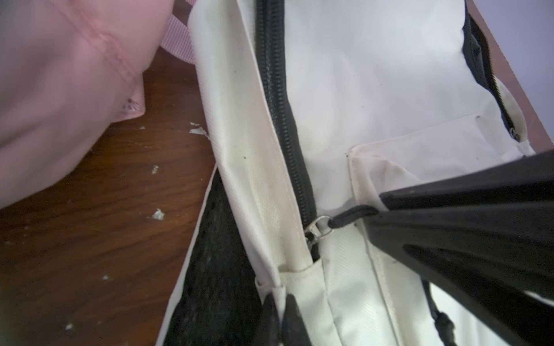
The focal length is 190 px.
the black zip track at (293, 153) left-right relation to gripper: right
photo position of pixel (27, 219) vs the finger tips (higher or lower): higher
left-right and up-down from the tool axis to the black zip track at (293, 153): 0.4 inches right, 1.9 inches up
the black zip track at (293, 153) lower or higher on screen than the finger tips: higher
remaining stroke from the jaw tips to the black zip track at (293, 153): 1.7 inches
